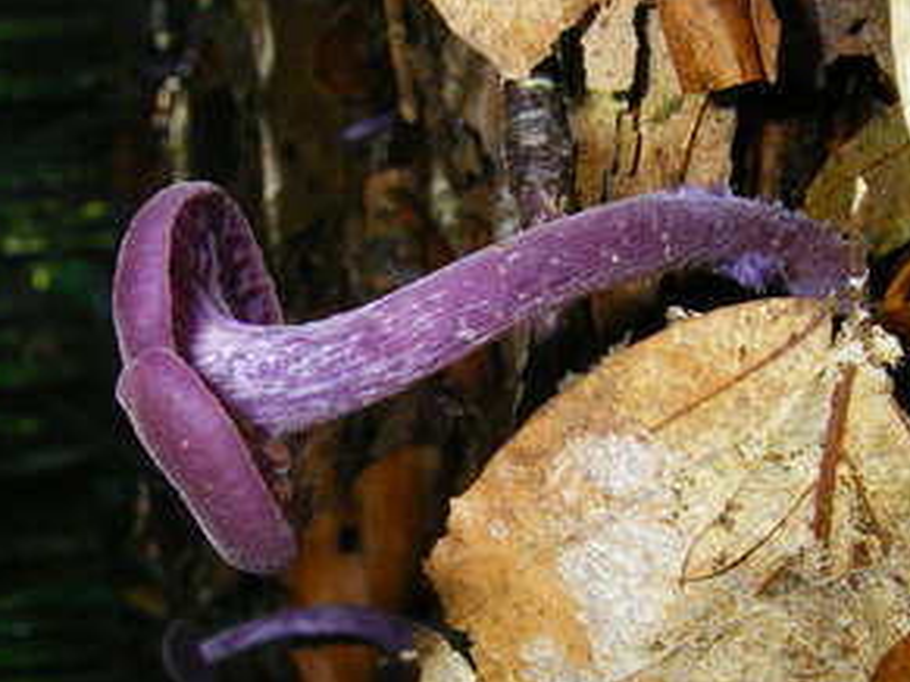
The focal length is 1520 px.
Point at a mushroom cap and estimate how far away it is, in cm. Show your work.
Position in the image: (176, 395)
Edges: (167, 189), (232, 564)
Size in the image = √((232 − 167)² + (564 − 189)²) = 381 px
Actual size ≈ 3.6 cm
Depth = focal length × actual size / size in the image = 1520 × 3.6 / 381 = 14.4 cm
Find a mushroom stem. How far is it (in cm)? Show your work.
Position in the image: (495, 301)
Edges: (207, 383), (833, 233)
Size in the image = √((833 − 207)² + (383 − 233)²) = 644 px
Actual size ≈ 6.3 cm
Depth = focal length × actual size / size in the image = 1520 × 6.3 / 644 = 14.9 cm
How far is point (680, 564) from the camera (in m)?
0.155
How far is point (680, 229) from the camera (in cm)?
15.2
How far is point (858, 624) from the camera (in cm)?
15.0
